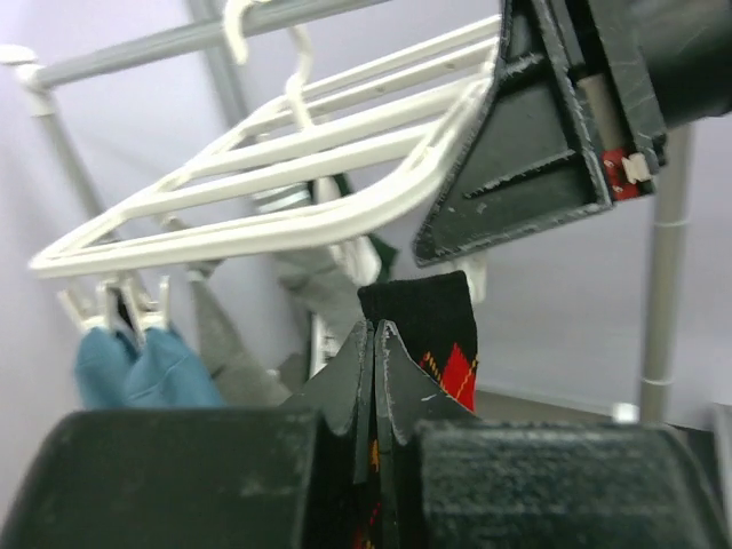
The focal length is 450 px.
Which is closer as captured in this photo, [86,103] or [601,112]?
[601,112]

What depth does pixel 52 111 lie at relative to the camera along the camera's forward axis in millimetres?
468

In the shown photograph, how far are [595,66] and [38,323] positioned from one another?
65.0 cm

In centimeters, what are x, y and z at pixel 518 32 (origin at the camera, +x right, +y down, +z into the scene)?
(5.5, -9.2, 16.7)

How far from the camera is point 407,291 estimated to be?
16.5 centimetres

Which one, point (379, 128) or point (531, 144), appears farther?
point (379, 128)

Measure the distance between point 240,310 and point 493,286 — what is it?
1.517ft

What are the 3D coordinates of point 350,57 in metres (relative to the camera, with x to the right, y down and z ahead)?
(-0.031, -0.311, 0.636)

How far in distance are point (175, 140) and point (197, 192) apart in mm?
433

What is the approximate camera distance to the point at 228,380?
1.547 feet

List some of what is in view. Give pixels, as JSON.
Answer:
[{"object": "white hanger", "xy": [286, 215]}]

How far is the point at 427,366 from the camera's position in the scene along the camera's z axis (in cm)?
17.2

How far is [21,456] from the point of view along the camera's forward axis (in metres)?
0.546

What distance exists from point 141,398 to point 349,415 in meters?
0.281

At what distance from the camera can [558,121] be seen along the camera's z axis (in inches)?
6.78

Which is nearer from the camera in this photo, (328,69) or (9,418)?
(9,418)

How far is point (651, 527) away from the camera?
2.9cm

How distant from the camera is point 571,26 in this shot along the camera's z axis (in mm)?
156
